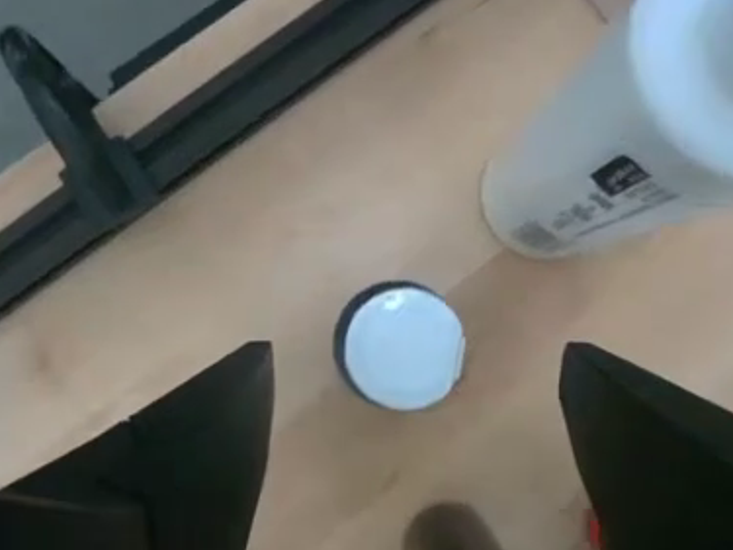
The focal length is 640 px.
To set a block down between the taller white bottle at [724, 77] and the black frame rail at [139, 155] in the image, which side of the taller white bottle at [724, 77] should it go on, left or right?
Left
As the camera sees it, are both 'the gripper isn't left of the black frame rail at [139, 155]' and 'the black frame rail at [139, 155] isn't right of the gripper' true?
Yes
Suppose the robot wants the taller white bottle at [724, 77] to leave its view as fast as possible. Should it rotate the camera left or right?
Left
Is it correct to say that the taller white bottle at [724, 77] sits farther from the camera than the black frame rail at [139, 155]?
No
